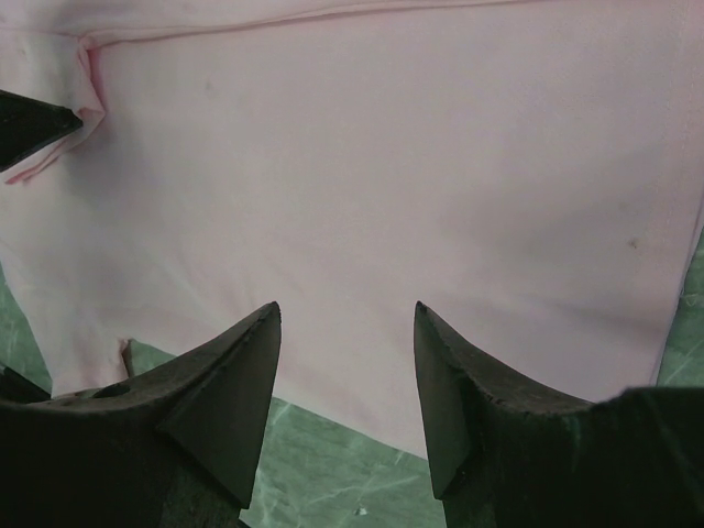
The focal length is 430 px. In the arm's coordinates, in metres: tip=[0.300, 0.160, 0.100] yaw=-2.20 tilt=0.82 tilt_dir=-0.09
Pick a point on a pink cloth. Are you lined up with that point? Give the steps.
Pink cloth: at (345, 162)
Going straight down, the gripper lands at: (434, 267)
Offset right in the image ≈ -0.052 m
Offset up in the image ≈ 0.054 m
Image right, in the arm's axes = (cos(yaw), sin(yaw)) = (cos(-2.20), sin(-2.20)) = (-0.589, -0.808)
Image up, in the arm's axes = (-sin(yaw), cos(yaw)) = (0.808, -0.589)
Move = offset right · image right + offset up · image up = -0.052 · (-0.589, -0.808) + 0.054 · (0.808, -0.589) = (0.074, 0.010) m
Target = tip + move = (0.300, 0.160) + (0.074, 0.010) = (0.374, 0.170) m
Length of the move = √(0.074² + 0.010²) = 0.075 m
Lined up (within 0.02 m)? 0.075 ≥ 0.02, so no
